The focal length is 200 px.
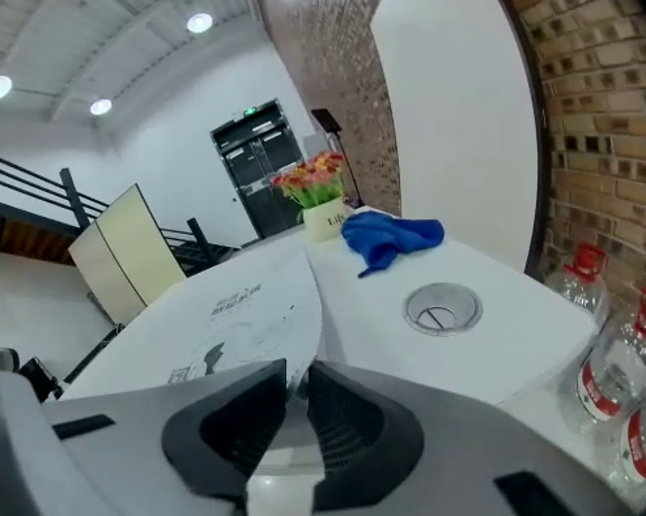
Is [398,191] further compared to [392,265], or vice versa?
[398,191]

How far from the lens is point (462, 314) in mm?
142

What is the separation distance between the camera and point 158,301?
0.51 meters

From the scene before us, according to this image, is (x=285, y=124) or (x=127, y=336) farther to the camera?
(x=285, y=124)

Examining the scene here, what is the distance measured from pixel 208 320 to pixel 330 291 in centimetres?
17.0

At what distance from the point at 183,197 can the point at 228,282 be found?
5699mm

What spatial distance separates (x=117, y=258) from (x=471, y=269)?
3281mm

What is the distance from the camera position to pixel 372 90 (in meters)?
1.42

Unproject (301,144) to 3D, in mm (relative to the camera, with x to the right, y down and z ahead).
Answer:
(-492, -2930, 4667)

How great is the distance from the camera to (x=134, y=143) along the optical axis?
3.62 metres

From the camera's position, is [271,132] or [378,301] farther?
[271,132]

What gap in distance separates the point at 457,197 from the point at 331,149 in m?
3.62

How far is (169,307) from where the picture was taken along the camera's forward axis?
41.0cm

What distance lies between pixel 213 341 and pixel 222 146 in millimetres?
5681

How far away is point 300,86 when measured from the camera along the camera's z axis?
3.64 m

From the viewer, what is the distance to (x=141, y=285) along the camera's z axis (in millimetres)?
1976

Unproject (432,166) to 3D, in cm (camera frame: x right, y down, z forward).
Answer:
(53.9, -44.3, 87.5)

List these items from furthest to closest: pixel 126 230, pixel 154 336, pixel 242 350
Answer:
1. pixel 126 230
2. pixel 154 336
3. pixel 242 350

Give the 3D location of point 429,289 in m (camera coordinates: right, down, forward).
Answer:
(0.104, 0.030, 0.182)

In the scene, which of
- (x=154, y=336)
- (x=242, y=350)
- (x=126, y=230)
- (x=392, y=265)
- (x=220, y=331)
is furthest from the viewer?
(x=126, y=230)

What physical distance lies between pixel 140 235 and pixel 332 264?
2.68 m

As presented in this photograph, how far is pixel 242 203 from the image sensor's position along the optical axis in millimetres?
4904

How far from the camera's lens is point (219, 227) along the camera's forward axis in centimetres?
498.0
